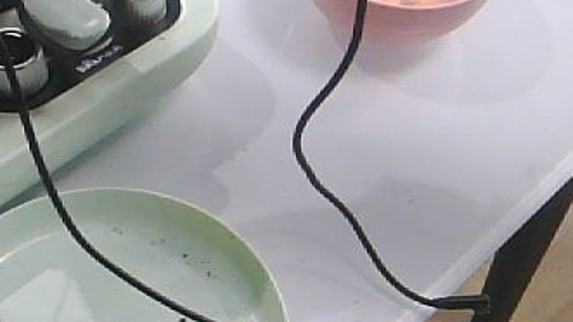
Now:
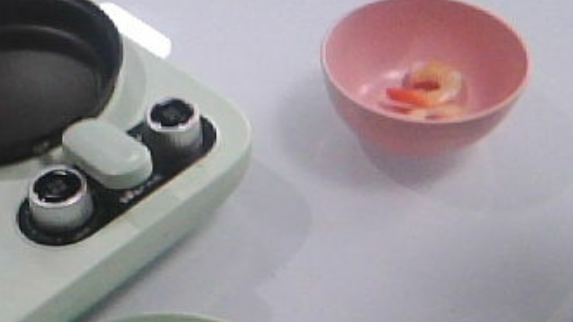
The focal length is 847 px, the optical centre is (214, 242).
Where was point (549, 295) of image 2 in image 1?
[505, 191]
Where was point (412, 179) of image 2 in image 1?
[380, 67]
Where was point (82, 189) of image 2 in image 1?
[37, 54]
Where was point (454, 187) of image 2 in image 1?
[421, 78]
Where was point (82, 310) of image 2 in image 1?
[34, 181]
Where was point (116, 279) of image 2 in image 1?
[71, 151]
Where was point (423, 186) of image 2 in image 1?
[390, 75]
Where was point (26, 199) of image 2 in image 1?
out of view
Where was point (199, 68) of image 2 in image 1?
out of view
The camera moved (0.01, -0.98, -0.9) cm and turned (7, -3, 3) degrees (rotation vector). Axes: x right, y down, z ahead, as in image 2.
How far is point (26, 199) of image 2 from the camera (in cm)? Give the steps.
Match in image 1: out of view, so can't triangulate
Estimated depth ≈ 48.0 cm
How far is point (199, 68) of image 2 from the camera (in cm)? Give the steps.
Match in image 1: out of view, so can't triangulate
Estimated depth ≈ 65.4 cm
